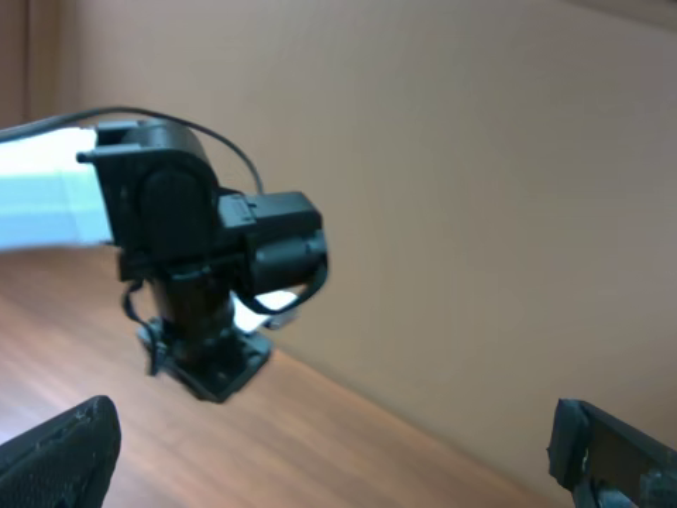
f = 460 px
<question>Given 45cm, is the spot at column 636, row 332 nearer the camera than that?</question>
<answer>no</answer>
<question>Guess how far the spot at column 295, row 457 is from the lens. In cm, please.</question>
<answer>about 74.6cm</answer>
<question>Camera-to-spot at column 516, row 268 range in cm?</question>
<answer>about 73.7cm</answer>
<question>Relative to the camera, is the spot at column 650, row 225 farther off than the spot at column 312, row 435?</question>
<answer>no</answer>
